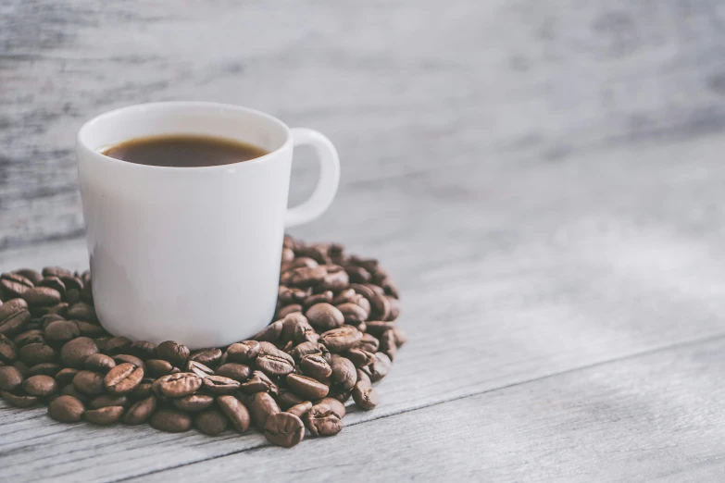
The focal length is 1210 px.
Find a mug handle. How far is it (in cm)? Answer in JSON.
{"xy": [323, 180], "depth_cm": 34.8}
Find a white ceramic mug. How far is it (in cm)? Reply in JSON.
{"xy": [193, 224], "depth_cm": 30.5}
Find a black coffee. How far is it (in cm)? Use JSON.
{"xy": [183, 151], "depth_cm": 33.3}
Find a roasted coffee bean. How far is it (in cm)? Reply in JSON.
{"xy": [179, 384], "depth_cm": 29.8}
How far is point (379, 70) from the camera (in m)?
0.453
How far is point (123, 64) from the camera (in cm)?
39.7
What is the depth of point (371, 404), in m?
0.313
